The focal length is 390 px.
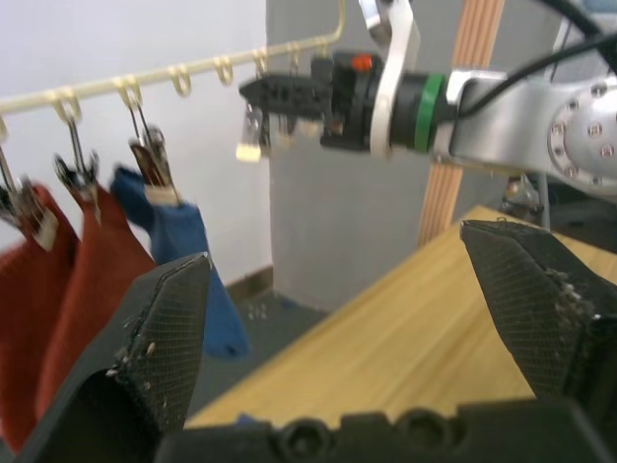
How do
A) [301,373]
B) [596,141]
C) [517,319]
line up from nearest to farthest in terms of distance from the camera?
[517,319] < [596,141] < [301,373]

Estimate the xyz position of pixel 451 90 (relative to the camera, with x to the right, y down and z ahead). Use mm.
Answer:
(83, -82, 222)

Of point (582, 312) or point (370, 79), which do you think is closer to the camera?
point (582, 312)

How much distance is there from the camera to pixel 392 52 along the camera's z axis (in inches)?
8.78

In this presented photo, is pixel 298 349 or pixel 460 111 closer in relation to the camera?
pixel 460 111

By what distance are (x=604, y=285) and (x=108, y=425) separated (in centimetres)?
8.6

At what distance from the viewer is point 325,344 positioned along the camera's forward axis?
0.385m

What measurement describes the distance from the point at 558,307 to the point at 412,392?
0.305 m

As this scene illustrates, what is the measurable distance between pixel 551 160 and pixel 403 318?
243 millimetres

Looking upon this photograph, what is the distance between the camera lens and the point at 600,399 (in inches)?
2.43

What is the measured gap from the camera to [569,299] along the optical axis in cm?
6.4

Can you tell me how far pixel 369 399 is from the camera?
33.2 centimetres

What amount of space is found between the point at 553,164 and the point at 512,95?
45mm

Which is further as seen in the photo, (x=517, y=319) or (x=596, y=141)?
(x=596, y=141)

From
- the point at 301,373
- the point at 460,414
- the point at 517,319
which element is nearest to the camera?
the point at 460,414

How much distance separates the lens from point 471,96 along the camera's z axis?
223 mm

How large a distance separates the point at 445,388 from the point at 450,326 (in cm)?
8.0

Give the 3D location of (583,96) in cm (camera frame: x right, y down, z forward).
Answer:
(14.3, -7.0, 19.8)

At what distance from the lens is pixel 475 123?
22.6cm

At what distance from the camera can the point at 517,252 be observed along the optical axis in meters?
0.078

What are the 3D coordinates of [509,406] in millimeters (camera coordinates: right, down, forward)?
(28, 24, 54)

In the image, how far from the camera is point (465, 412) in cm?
5.4

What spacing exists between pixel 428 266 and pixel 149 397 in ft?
1.507
